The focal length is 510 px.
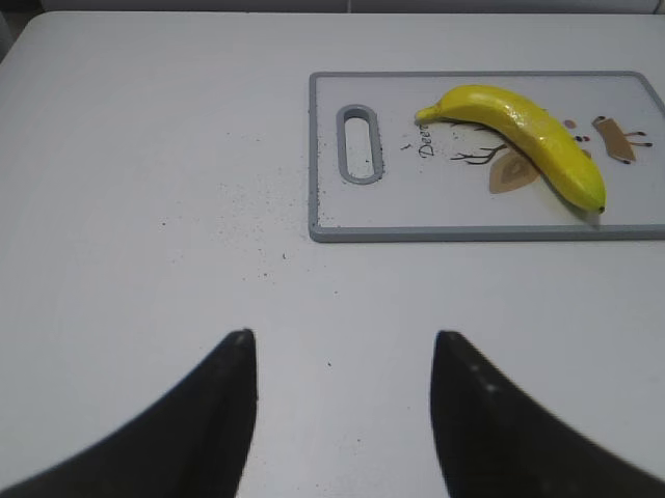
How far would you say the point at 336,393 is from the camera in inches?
13.35

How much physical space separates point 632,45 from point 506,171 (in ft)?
0.911

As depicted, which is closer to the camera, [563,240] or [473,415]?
[473,415]

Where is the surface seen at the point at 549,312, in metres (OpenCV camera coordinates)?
(0.156, 0.057, 0.374)

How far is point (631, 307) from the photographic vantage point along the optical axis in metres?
0.376

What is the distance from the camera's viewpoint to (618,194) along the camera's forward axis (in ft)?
1.452

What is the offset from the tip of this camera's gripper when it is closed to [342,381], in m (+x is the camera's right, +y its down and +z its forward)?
(0.003, 0.067, 0.224)

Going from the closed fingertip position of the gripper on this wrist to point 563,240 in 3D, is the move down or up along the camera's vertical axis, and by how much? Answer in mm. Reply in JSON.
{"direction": "up", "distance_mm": 28}

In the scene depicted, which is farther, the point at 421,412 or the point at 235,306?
the point at 235,306

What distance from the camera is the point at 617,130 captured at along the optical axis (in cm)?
49.3

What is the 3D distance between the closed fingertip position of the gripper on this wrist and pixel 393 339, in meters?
0.249

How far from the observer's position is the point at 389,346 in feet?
1.180

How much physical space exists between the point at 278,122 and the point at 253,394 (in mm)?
429

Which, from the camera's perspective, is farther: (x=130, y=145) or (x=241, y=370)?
(x=130, y=145)

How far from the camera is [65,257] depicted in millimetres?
413

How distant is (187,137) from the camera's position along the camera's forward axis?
1.654ft

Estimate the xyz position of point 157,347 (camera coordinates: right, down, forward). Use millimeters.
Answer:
(-126, 80, 363)

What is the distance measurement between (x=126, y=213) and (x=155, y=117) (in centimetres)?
12.9

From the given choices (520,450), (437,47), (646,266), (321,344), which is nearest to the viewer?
(520,450)

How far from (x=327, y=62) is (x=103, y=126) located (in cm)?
24.9

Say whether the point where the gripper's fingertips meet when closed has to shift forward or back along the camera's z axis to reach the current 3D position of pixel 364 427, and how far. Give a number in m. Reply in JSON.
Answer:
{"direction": "forward", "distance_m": 0.205}

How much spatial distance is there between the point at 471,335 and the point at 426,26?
1.368 ft

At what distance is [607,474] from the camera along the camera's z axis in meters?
0.066

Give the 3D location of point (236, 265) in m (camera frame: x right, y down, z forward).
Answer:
(-0.079, 0.025, 0.406)

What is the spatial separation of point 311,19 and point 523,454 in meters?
0.646

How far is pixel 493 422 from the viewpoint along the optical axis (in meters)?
0.081

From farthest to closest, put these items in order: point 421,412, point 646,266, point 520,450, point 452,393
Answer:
1. point 646,266
2. point 421,412
3. point 452,393
4. point 520,450
